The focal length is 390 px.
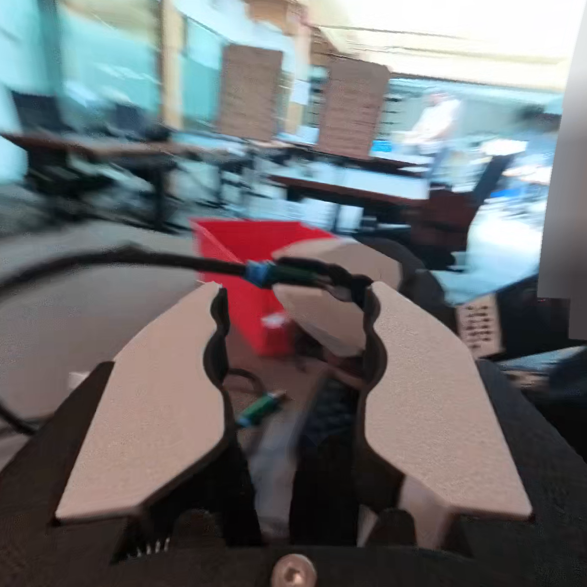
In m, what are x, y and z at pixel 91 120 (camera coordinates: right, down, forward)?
(-2.629, -2.204, 5.175)

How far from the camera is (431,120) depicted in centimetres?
437.3

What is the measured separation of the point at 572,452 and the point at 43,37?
6426 millimetres

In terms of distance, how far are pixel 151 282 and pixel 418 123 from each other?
4473 mm

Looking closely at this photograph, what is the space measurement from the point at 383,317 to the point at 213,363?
0.047 meters

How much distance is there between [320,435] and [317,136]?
139.8 centimetres

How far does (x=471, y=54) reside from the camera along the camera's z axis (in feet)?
15.979

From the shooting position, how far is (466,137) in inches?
193.83

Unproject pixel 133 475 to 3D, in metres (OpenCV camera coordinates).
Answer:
(-0.028, 0.032, 0.065)

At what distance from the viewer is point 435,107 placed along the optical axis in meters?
4.495

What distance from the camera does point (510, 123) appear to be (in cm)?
492.2

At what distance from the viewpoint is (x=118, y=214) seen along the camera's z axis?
3.806 metres

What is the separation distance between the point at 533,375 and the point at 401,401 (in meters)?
0.319

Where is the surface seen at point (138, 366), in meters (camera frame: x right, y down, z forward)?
(-0.036, 0.018, 0.089)

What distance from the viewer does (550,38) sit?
4532 mm

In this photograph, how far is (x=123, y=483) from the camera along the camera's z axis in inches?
2.50

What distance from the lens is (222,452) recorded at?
0.069 meters
